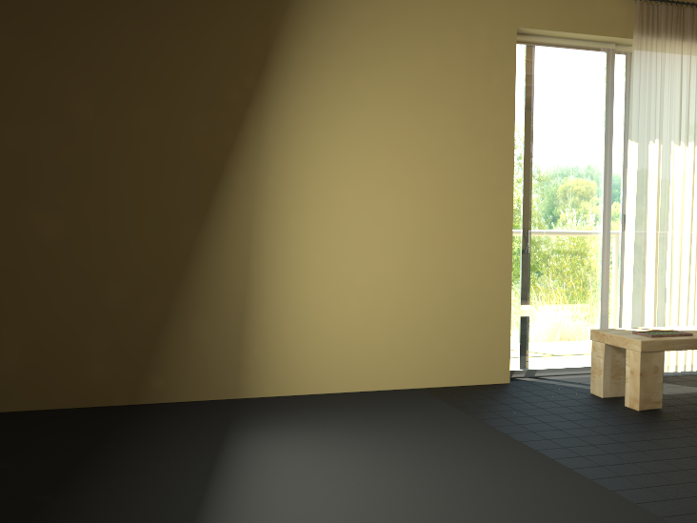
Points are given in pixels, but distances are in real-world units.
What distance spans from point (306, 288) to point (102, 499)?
2105 mm

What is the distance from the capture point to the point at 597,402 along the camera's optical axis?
16.1ft

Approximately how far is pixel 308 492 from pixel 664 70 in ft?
13.0

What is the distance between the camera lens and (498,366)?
547 centimetres

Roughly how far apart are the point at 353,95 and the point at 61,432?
249cm

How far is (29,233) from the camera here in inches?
183

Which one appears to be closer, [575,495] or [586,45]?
[575,495]

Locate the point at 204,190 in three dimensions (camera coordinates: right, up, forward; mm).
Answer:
(-822, 409, 4883)

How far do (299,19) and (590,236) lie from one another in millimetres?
2484

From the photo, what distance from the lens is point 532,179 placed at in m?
5.66

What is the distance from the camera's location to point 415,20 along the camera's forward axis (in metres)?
5.19

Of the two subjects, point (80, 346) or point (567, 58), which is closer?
point (80, 346)

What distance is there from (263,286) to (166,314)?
1.88 feet

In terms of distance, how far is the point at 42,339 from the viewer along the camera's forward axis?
4683 mm

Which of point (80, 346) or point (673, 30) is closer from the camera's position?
point (80, 346)

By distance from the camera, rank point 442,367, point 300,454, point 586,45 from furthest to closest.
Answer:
point 586,45 > point 442,367 > point 300,454

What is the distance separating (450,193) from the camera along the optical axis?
17.4 feet

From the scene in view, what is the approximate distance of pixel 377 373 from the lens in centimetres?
524

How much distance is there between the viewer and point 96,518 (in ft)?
9.91

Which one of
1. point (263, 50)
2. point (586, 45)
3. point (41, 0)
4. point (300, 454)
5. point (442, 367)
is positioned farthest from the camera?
point (586, 45)

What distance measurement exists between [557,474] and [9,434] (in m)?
2.59

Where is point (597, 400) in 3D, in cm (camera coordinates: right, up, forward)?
(148, -83, 496)

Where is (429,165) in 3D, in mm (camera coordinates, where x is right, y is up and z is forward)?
(510, 602, 5261)
